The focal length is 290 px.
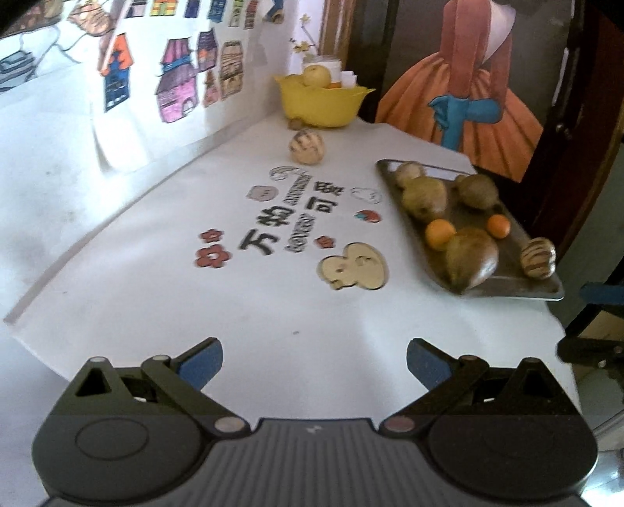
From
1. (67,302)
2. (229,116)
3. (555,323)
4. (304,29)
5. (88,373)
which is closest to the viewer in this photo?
(88,373)

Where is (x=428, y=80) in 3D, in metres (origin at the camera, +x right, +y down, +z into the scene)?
(0.361, -0.602, 0.717)

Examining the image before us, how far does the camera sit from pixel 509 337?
0.214m

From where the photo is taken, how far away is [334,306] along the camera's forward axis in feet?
0.717

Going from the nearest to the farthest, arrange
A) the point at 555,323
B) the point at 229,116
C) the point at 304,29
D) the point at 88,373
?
the point at 88,373 → the point at 555,323 → the point at 229,116 → the point at 304,29

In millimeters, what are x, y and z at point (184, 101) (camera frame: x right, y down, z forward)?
(-167, -217, 299)

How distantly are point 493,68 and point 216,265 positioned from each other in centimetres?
99.4

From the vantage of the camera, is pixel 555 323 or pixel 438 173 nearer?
pixel 555 323

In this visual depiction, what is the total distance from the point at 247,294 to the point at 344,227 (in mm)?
134

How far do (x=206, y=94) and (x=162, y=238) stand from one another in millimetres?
236

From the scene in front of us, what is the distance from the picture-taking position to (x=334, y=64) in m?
0.479

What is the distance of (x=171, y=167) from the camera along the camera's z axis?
33.7cm

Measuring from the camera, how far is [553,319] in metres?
0.236

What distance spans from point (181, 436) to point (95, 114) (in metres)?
0.288

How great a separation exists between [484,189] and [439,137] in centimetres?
61.4

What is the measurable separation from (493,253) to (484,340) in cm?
8.0

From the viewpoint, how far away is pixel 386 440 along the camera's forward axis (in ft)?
0.176

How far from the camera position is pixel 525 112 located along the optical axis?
26.48 inches

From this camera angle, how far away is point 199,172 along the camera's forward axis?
1.162ft

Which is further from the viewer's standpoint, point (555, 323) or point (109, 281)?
point (555, 323)

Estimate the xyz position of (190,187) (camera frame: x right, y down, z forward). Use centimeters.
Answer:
(-15.1, -10.1, 32.0)

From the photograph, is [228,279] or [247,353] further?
[228,279]

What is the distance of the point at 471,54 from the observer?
0.611m
